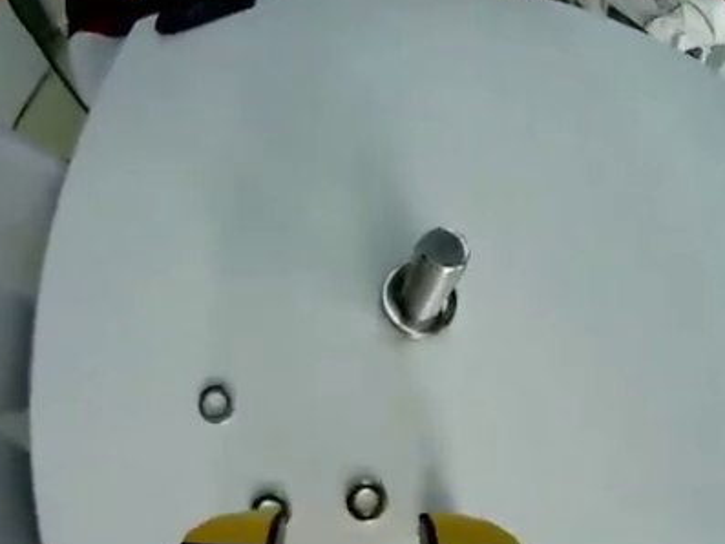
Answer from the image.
(1) Does the point at x=612, y=471 or the point at x=30, y=251 sit farther from the camera?
Solution: the point at x=30, y=251
(2) In this picture, how far from the camera is the point at x=433, y=353, in mm?
Solution: 182 millimeters
(3) i need the depth for the point at x=220, y=97
Report lengths in mm.
Solution: 262 millimeters
(4) Please tell me the depth of the point at x=185, y=261 as seen from the camera. Report lengths in mm.
Solution: 200 millimeters
(5) Quick one: depth of the point at x=446, y=471, in mm?
Solution: 158 millimeters
(6) Let me check the distance from the point at x=612, y=471 to the point at x=161, y=502. Report lengths in mm.
Solution: 236 millimeters
(7) Work out how far the point at x=185, y=261 is from the point at x=433, y=353. Report lengths in mm.
Solution: 141 millimeters
